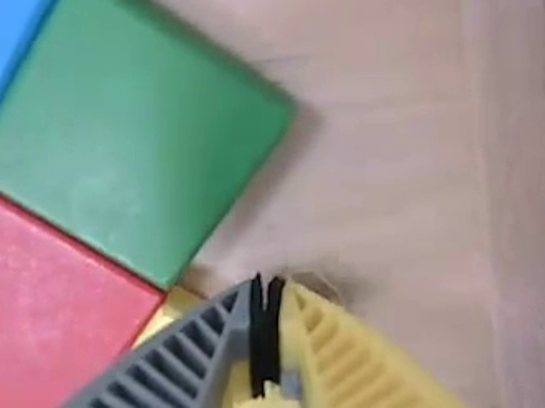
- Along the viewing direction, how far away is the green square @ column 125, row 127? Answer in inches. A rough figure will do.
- The depth is 5 in.
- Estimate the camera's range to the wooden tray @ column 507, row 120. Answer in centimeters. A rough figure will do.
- The camera is 12 cm from the wooden tray @ column 507, row 120.
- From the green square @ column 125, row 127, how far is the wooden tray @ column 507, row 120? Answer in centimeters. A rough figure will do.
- 6 cm or so.
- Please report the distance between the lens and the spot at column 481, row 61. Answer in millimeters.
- Somewhere near 114 mm.
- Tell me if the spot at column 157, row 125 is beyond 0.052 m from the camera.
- Yep
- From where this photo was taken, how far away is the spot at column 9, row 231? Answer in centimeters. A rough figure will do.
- The spot at column 9, row 231 sits about 13 cm away.
